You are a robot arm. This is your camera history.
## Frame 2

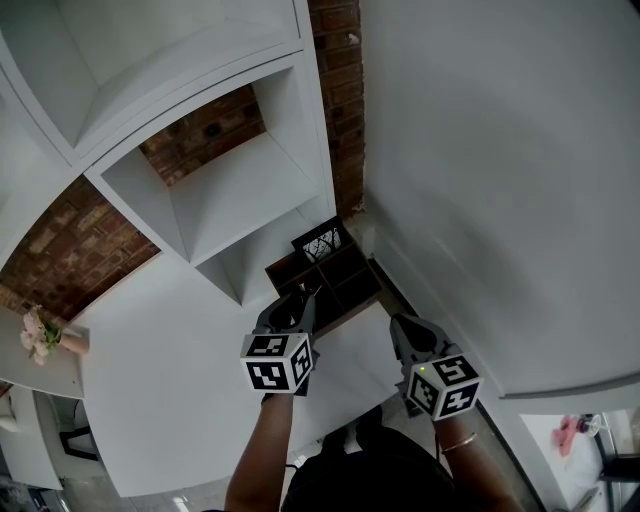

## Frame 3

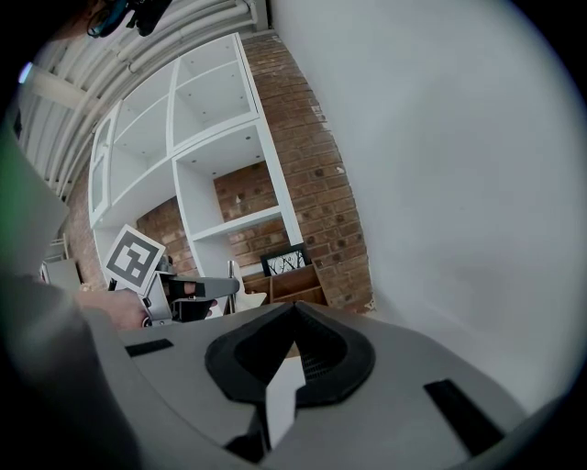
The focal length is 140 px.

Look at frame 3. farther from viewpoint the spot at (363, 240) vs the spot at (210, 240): the spot at (363, 240)
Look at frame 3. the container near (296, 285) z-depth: 0.28 m
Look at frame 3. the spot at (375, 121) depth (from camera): 0.31 m
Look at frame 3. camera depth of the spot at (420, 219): 0.30 m
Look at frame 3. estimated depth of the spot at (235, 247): 0.65 m
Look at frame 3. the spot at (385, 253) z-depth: 0.51 m
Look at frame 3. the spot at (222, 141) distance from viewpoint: 0.32 m
